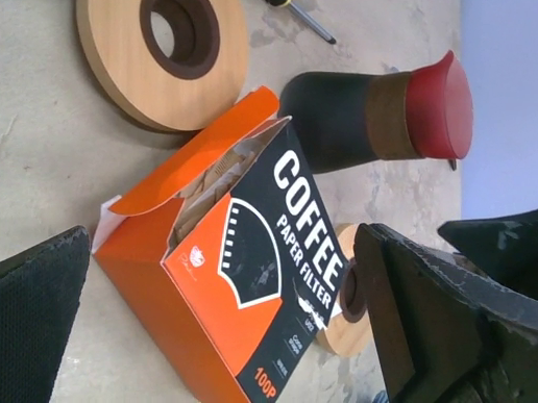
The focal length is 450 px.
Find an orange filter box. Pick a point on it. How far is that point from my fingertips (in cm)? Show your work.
Where the fingertips would meet: pixel (229, 230), depth: about 14.8 cm
Orange filter box: pixel (218, 252), depth: about 23.5 cm
Ahead = object depth - fingertip depth = 23.5 - 14.8 = 8.7 cm
Right of the fingertips: about -1.1 cm
Down from the fingertips: about 2.6 cm
Straight-line distance = sqrt(ahead^2 + right^2 + down^2) = sqrt(8.7^2 + (-1.1)^2 + 2.6^2) = 9.1 cm
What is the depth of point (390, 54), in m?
0.56
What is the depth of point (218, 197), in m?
0.24
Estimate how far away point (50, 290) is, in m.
0.11
